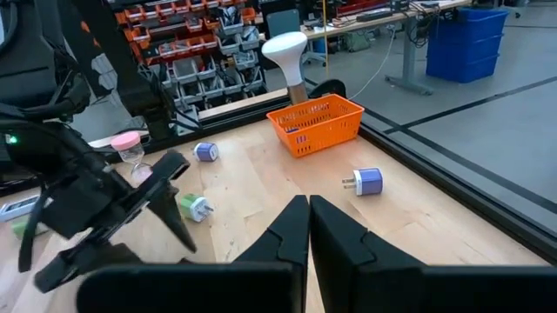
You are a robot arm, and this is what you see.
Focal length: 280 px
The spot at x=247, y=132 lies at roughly 0.63 meters from the camera.
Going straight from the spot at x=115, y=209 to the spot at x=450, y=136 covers 2.18 meters.
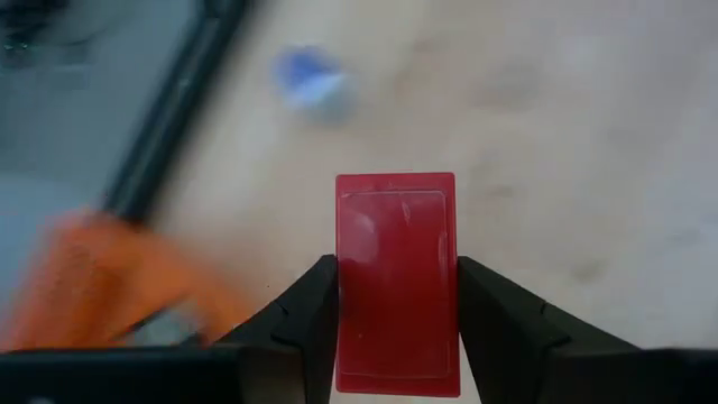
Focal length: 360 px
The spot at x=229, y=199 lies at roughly 0.23 meters from the camera.
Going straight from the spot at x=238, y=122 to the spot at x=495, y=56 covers 0.16 meters.
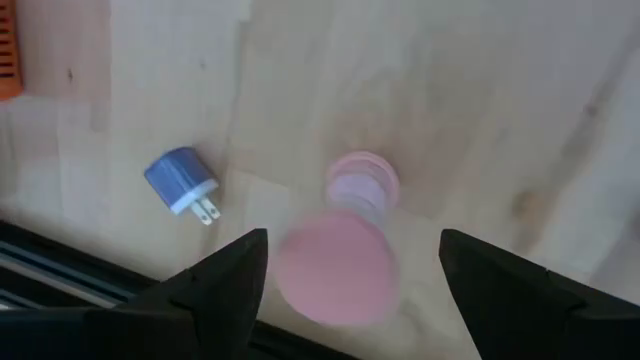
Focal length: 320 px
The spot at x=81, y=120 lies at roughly 0.24 meters from the camera.
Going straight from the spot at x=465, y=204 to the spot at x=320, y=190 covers 0.09 meters.
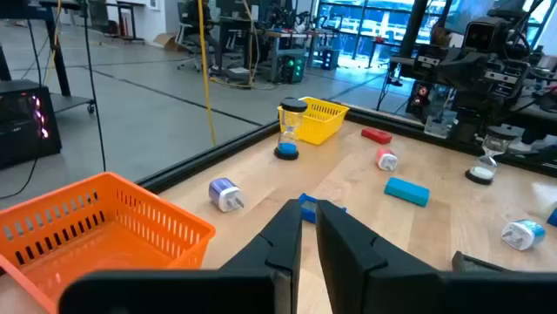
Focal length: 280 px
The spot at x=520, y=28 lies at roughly 0.51 meters from the camera.
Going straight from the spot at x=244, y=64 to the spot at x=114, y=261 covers 4.69 meters.
